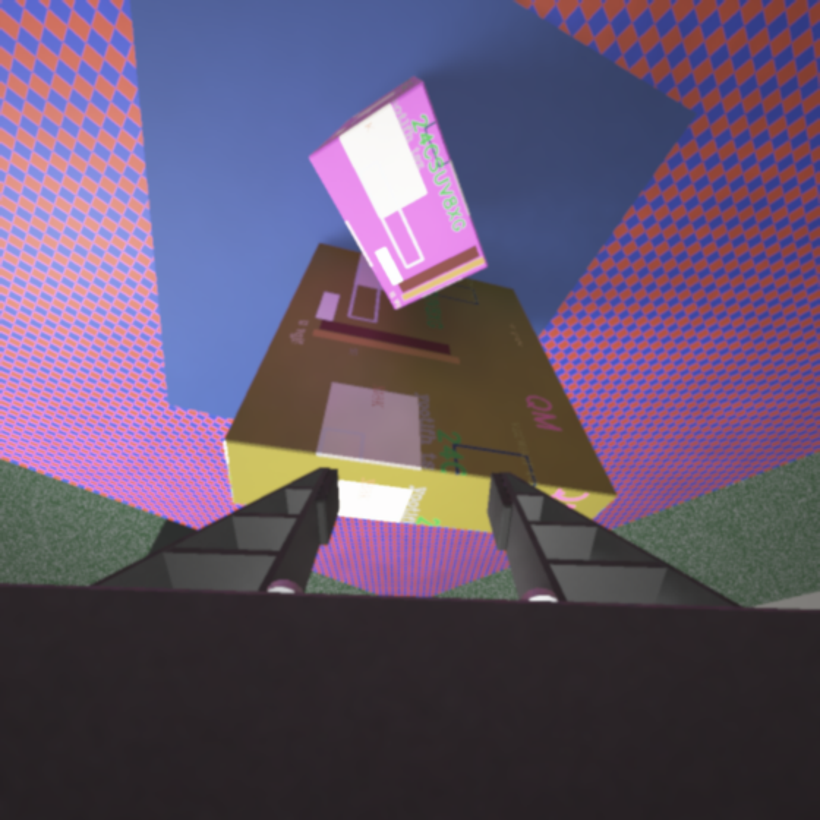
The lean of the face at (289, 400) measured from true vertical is 0°.
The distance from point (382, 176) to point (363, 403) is 0.101 m.
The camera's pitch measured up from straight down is 43°.
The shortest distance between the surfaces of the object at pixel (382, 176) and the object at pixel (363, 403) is 0.033 m.
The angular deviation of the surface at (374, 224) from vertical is 90°.
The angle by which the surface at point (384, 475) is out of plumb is 90°.
